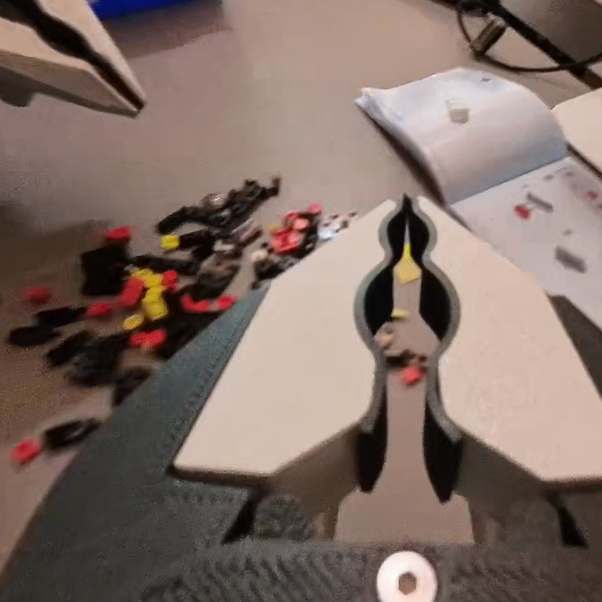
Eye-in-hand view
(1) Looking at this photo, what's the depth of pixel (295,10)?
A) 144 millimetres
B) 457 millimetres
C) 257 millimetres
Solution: B)
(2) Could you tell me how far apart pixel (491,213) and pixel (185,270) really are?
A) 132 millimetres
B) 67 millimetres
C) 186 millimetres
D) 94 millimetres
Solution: C)
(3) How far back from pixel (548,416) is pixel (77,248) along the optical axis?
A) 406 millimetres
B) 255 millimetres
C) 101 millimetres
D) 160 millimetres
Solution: B)
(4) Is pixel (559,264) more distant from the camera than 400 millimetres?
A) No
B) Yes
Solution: A)
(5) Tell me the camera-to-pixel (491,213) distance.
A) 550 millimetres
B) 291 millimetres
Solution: B)
